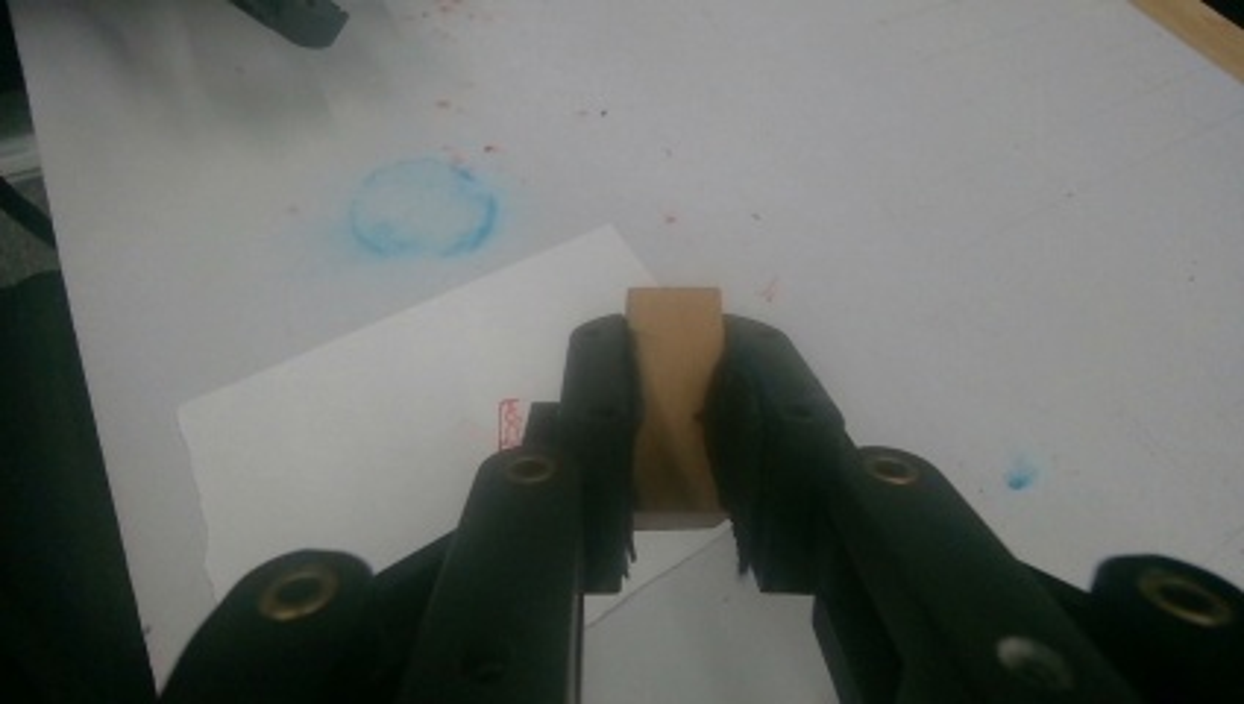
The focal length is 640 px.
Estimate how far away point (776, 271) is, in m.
0.221
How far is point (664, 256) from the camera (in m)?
0.219
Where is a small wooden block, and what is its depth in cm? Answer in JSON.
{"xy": [676, 397], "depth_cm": 9.8}
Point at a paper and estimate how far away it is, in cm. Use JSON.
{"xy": [365, 426], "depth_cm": 17.7}
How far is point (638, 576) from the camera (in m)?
0.165
